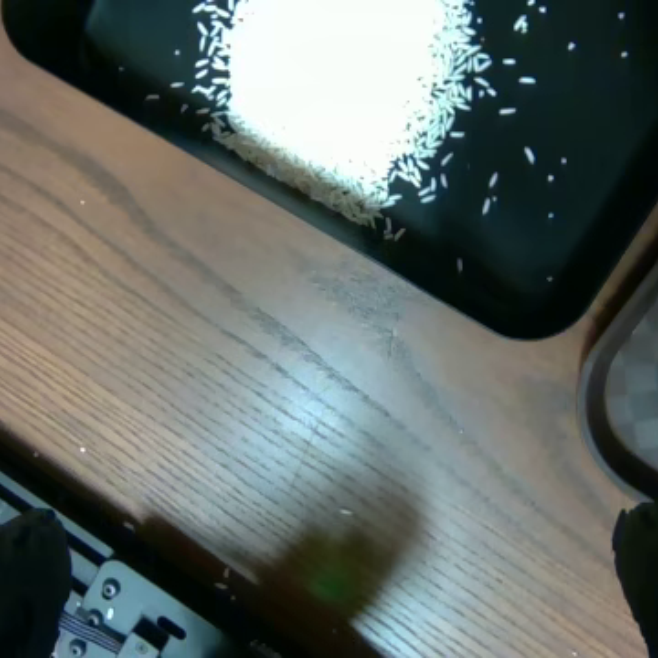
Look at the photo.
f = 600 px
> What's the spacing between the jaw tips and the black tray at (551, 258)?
Roughly 193 millimetres
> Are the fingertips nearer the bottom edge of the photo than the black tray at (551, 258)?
Yes
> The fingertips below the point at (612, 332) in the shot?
Yes
